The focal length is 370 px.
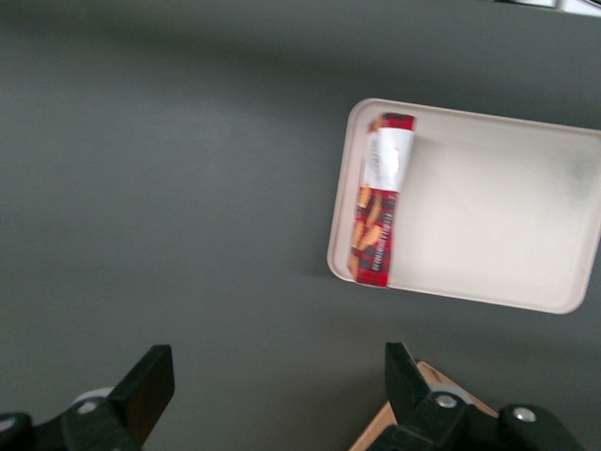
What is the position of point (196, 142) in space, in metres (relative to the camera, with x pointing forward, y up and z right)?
(0.542, 0.131, -0.159)

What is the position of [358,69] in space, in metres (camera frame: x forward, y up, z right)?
(0.517, 0.228, 0.078)

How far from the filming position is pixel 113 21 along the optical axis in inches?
20.83

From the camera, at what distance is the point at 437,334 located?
0.555 meters

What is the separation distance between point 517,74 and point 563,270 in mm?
290

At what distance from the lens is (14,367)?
1.978 feet

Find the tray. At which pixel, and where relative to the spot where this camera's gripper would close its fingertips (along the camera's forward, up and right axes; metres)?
(498,216), offset (0.366, 0.073, 0.297)

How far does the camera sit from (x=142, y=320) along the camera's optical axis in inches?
22.86

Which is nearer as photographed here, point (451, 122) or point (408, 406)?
point (408, 406)

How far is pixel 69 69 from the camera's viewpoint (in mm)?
541

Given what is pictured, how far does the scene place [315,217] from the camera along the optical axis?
1.790 ft

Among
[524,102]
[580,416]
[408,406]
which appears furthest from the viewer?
[580,416]

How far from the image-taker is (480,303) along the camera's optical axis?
0.546 m

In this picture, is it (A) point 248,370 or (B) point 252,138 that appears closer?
(B) point 252,138

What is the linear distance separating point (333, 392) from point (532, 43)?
585 millimetres

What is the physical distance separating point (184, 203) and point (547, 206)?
536 mm

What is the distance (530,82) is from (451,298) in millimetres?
326

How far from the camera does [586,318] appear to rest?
540 mm
